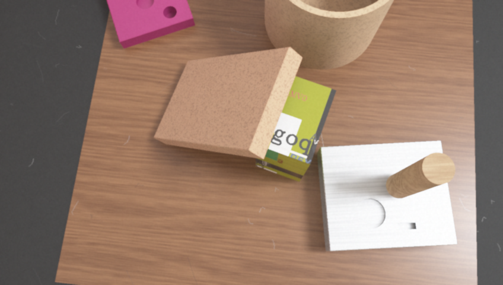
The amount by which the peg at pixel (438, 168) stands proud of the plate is 2.7 inches.
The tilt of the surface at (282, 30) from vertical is 0°.
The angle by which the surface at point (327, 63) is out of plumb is 0°.
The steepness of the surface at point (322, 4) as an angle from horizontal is 0°.
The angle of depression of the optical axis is 76°.
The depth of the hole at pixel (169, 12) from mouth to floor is 0.4 inches.
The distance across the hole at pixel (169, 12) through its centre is 0.4 inches.
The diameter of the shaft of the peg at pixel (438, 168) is 0.7 inches.
